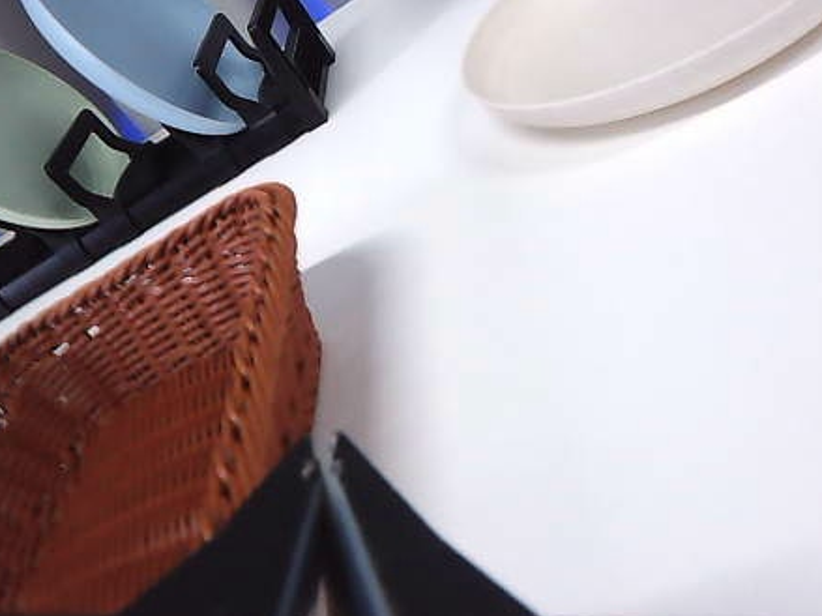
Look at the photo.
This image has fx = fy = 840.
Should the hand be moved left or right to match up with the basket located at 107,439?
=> Left
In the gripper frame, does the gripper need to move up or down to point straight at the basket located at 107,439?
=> Down
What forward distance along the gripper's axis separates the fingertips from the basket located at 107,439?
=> Approx. 255 mm
